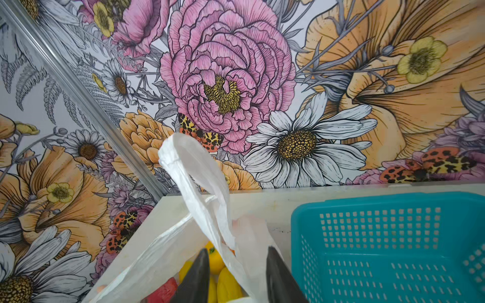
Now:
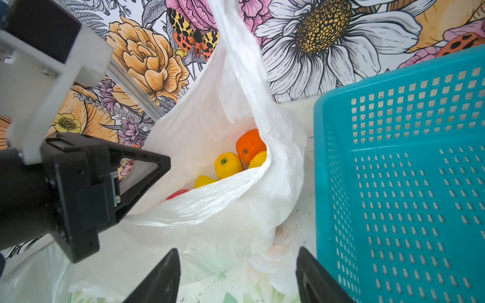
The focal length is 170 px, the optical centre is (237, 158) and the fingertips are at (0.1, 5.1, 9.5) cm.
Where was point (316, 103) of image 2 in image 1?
[293, 212]
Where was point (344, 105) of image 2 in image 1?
[315, 217]
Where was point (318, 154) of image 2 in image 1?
[294, 258]
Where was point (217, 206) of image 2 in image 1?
out of view
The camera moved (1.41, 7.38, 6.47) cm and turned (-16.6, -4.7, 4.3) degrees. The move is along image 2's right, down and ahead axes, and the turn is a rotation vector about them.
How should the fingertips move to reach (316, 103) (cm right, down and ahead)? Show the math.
In image 1: (293, 212)
Lens distortion: small, but non-square pixels can throw off triangulation
Estimated depth ≈ 26.6 cm
Right of the camera ≈ 12.4 cm
Down from the camera ≈ -8.1 cm
From the fingertips = (right, down, depth) − fingertips = (12.4, -8.1, 26.6) − (0.1, 5.1, 9.5) = (12.3, -13.2, 17.1) cm
If I closed now, would that point be between the fingertips? no
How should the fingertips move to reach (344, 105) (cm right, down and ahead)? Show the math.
In image 1: (315, 217)
Lens distortion: small, but non-square pixels can throw off triangulation
Estimated depth ≈ 25.7 cm
Right of the camera ≈ 16.2 cm
Down from the camera ≈ -7.5 cm
From the fingertips = (right, down, depth) − fingertips = (16.2, -7.5, 25.7) − (0.1, 5.1, 9.5) = (16.1, -12.6, 16.2) cm
If I closed now, would that point be between the fingertips? no
